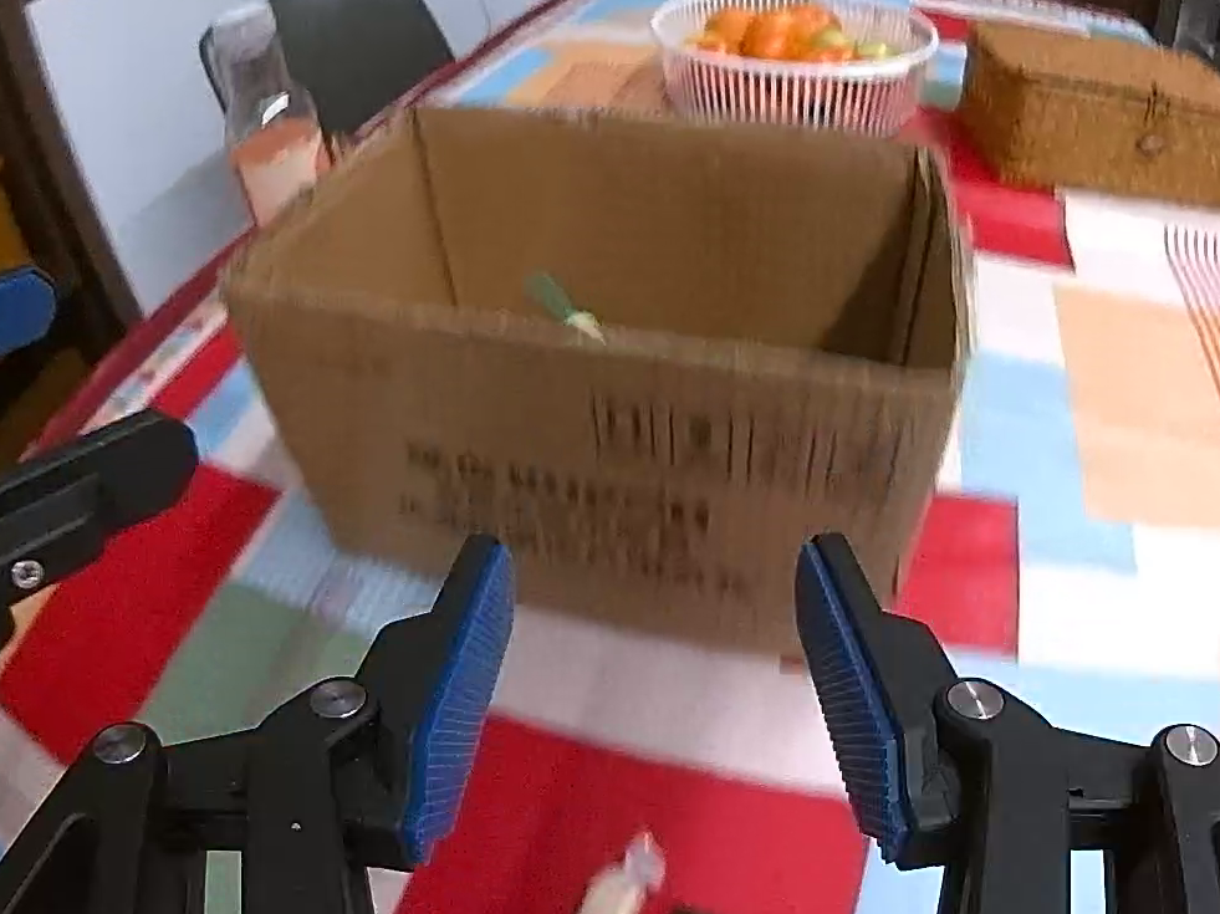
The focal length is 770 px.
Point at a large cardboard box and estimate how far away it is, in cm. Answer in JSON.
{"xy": [777, 290], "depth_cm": 33.4}
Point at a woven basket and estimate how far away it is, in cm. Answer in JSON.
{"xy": [1061, 110], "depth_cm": 49.6}
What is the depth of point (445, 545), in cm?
27.9
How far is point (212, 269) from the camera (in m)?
0.513
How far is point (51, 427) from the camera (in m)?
0.386
